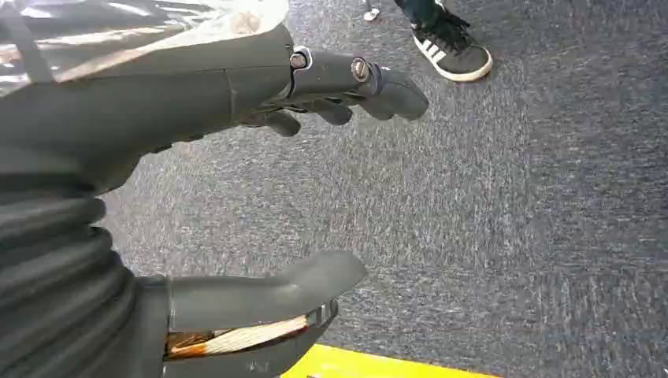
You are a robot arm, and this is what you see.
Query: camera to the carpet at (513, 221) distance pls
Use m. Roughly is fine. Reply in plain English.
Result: Approximately 0.63 m.
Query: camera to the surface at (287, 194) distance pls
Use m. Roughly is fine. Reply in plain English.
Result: Approximately 0.95 m.
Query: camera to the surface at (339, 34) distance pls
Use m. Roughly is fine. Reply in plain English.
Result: Approximately 1.18 m.
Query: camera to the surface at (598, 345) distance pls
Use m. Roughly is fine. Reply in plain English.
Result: Approximately 0.50 m.
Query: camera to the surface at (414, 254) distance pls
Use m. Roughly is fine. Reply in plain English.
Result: Approximately 0.69 m.
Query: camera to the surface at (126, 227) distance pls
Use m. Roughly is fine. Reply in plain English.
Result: Approximately 1.28 m.
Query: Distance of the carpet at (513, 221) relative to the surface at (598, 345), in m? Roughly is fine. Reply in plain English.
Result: About 0.23 m.
